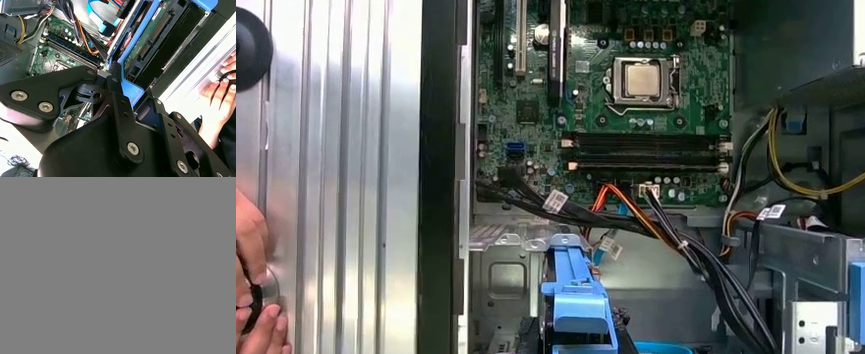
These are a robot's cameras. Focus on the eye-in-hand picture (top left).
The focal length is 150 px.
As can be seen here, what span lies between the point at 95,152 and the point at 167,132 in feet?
0.144

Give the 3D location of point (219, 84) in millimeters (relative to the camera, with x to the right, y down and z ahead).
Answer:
(272, -8, 387)

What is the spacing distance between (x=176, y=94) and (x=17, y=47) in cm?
43.3

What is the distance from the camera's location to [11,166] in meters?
1.942

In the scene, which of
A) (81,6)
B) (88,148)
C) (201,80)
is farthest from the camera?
(201,80)

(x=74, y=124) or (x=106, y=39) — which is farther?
(x=74, y=124)

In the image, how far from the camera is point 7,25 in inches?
13.45

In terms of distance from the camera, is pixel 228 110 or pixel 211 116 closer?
pixel 228 110

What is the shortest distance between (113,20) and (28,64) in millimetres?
248

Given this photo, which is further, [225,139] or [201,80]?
[225,139]

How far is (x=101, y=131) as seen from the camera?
2.85 inches

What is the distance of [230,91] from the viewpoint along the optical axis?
0.362m

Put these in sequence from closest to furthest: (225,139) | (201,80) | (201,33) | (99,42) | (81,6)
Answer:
(201,33) → (99,42) → (81,6) → (201,80) → (225,139)

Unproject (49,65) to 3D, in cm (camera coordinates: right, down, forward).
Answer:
(-18.0, -5.7, 38.1)

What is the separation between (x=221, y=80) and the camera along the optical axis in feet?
1.265

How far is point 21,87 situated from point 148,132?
7.1cm

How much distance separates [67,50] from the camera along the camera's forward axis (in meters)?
0.341

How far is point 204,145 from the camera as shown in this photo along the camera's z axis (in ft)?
0.308

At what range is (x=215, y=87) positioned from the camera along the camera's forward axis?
1.267ft

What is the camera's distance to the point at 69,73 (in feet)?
0.314

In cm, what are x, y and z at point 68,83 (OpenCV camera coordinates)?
(-2.9, -0.2, 8.7)

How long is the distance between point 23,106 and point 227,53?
1.500 feet

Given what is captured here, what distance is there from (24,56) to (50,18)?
107 mm
